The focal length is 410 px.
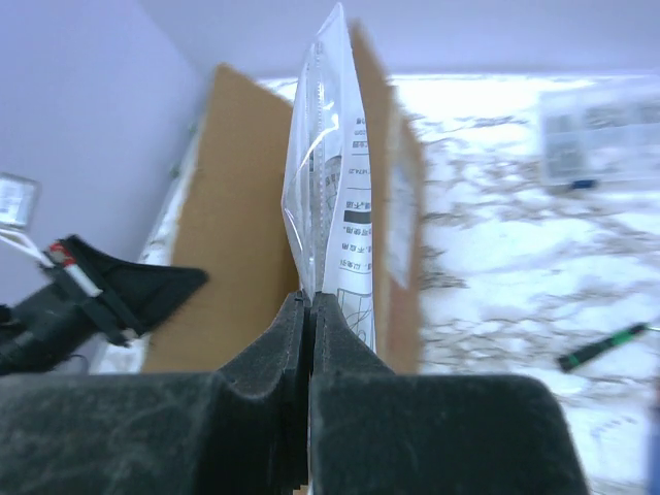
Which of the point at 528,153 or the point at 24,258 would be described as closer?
the point at 528,153

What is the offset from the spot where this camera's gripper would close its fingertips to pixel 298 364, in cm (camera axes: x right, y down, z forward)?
(-0.1, 0.4, -6.4)

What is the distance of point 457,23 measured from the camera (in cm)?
55.2

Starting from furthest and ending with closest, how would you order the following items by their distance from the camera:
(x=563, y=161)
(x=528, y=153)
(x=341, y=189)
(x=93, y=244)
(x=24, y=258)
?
(x=93, y=244) > (x=24, y=258) > (x=528, y=153) > (x=563, y=161) > (x=341, y=189)

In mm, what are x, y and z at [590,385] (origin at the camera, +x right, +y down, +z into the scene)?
(276, 145, 429)

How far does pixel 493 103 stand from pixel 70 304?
1.915 ft

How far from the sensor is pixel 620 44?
51.1 centimetres

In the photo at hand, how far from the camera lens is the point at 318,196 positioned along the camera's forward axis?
0.15 meters

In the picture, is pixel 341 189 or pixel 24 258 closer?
pixel 341 189

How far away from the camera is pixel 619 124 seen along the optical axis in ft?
1.56

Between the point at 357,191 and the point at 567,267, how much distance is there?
0.42 m

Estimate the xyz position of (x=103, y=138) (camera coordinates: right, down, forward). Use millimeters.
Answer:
(-393, -191, 685)

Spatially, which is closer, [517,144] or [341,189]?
[341,189]

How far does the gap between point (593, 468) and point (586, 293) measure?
0.18 metres

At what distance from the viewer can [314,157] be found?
0.503ft

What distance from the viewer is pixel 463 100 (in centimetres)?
61.3

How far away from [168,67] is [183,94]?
56 mm

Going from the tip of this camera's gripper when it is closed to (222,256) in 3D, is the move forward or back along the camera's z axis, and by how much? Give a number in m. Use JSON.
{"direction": "forward", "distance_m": 0.268}

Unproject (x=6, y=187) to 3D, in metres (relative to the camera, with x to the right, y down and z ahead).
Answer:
(-0.242, -0.047, 0.296)

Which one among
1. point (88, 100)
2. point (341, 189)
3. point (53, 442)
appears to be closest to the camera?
point (53, 442)

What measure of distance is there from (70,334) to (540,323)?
0.47 m

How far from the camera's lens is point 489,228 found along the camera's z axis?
0.53 meters

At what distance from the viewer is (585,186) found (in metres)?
0.47

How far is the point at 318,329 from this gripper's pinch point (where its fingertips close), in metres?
0.04

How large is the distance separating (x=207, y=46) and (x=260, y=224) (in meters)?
0.50

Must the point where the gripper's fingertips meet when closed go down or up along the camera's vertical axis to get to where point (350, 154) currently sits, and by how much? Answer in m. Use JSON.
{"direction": "up", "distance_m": 0.057}

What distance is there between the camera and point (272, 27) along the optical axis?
66.5 cm
